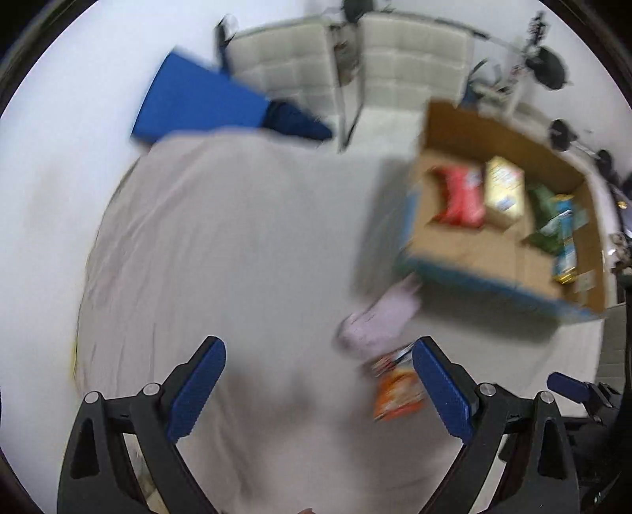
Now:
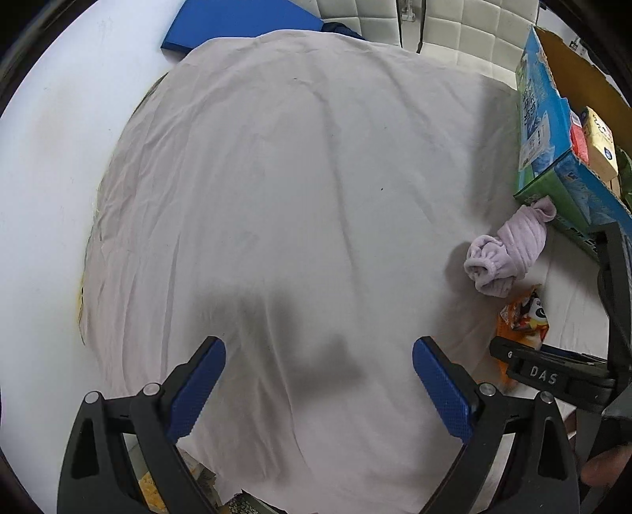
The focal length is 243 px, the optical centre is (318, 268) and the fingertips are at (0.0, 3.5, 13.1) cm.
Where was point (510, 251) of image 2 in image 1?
[377, 323]
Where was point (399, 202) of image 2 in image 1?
[299, 291]
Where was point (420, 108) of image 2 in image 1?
[320, 208]
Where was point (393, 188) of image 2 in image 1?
[296, 280]
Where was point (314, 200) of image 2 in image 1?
[244, 293]
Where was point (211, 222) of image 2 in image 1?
[177, 307]
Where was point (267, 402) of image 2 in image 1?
[227, 439]
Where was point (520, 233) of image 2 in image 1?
[388, 306]
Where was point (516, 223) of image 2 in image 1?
[387, 297]
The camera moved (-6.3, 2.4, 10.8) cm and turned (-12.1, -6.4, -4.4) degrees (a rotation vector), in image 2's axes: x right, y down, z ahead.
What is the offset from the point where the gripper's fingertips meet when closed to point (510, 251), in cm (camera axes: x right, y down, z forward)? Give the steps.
In image 1: (377, 323)
Lens distortion: too large to triangulate
Depth ≈ 15.2 cm
Right of the camera ≈ 15.7 cm
Down from the camera ≈ -1.4 cm
Offset = (right, down, depth) − fingertips = (15.7, -1.4, 15.2) − (0.0, 3.5, 13.1) = (15.7, -4.9, 2.1) cm
Between the fingers? no
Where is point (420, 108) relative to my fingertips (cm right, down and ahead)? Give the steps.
In image 1: (320, 208)
Lens distortion: too large to triangulate
Depth ≈ 20.8 cm
Right of the camera ≈ 11.4 cm
Down from the camera ≈ -17.7 cm
Offset = (right, down, depth) − fingertips = (11.4, -17.7, 20.8) − (0.0, 3.5, 13.1) = (11.4, -21.2, 7.7) cm
Between the fingers? no
